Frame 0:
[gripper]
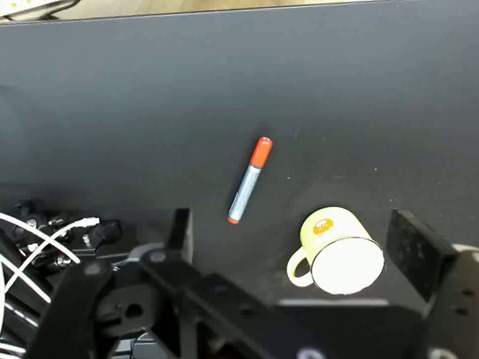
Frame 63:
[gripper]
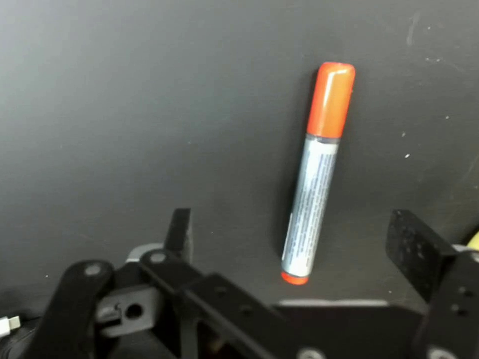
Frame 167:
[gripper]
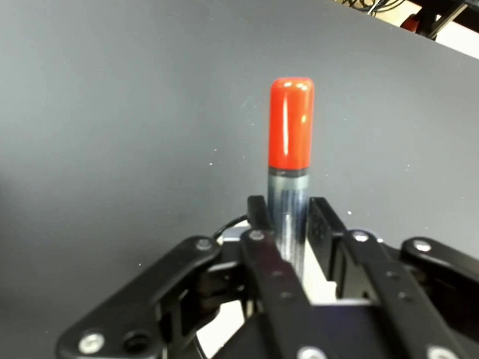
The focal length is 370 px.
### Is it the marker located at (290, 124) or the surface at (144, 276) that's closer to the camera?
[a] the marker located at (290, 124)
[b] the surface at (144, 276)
b

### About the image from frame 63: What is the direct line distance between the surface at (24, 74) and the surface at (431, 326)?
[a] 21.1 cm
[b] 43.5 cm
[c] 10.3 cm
a

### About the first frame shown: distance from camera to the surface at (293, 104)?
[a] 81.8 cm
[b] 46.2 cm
b

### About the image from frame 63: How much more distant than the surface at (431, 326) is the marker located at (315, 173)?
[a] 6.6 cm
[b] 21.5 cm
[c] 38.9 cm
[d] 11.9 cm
d

